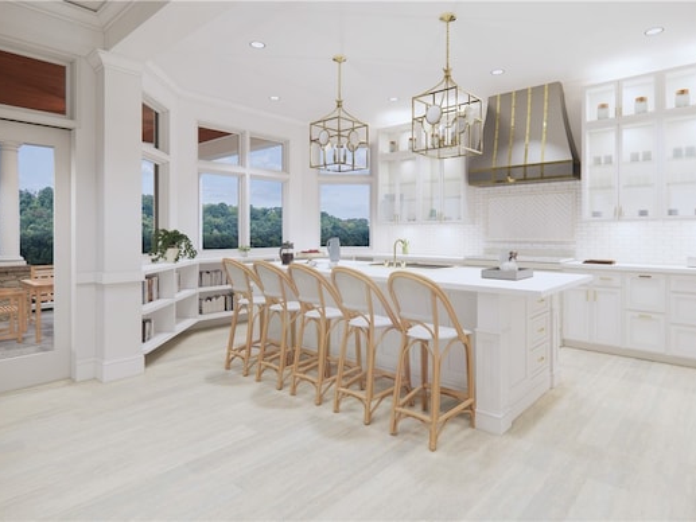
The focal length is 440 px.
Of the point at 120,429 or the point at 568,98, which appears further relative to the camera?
the point at 568,98

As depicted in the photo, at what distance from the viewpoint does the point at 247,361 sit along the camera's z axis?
4087 mm

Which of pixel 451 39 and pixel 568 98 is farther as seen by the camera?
pixel 568 98

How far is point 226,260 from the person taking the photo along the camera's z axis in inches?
162

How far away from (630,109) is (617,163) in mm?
662

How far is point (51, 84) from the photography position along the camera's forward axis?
3.77 meters

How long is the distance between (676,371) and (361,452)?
342 cm

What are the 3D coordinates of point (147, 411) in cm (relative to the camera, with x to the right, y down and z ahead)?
(-145, 108, 321)

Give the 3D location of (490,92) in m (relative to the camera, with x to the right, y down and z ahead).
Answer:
(1.89, -2.23, 5.85)

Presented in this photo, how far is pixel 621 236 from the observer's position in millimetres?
5254

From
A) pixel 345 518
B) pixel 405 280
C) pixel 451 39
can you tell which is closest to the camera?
pixel 345 518

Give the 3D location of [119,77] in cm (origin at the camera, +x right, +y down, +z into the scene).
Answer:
(-201, -161, 390)

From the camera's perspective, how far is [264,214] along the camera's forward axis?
7030 mm

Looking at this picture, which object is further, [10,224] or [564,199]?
[564,199]

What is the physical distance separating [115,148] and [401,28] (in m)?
2.77

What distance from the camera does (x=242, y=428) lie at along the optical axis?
290cm

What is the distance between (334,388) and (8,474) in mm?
2054

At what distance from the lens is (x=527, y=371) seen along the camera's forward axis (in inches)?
123

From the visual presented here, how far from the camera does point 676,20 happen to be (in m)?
3.85

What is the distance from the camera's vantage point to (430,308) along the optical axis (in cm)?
270

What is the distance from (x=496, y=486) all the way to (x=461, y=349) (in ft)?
3.75

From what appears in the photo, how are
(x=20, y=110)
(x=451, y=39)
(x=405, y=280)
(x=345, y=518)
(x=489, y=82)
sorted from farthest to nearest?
(x=489, y=82), (x=451, y=39), (x=20, y=110), (x=405, y=280), (x=345, y=518)

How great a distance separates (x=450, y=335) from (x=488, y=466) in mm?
727
